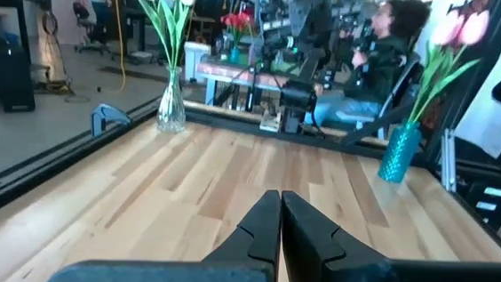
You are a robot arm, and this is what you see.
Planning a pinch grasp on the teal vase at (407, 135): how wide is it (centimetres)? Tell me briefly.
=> Best guess: 5.6 centimetres.
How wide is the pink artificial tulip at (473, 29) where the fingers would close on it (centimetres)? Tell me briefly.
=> 3.5 centimetres or so.
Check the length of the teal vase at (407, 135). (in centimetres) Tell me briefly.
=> Somewhere around 13.5 centimetres.
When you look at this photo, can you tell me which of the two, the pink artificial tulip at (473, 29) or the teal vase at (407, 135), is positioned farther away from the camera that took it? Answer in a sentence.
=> That would be the teal vase.
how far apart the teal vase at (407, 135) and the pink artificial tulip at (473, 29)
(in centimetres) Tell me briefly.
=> Just about 21.4 centimetres.
